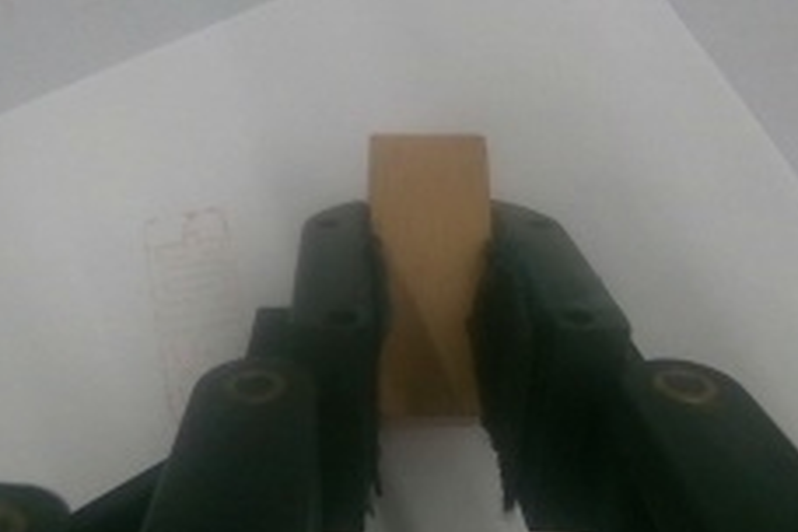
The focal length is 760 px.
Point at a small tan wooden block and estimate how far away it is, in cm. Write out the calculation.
Position in the image: (428, 169)
Endpoints: (428, 138), (428, 418)
Span in pixels = 418 − 138 = 280 px
True span ≈ 3.5 cm
Depth = focal length × true span / span in pixels = 760 × 3.5 / 280 = 9.5 cm
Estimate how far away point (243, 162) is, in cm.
12.0
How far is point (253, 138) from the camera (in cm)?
12.1
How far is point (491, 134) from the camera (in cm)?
12.3
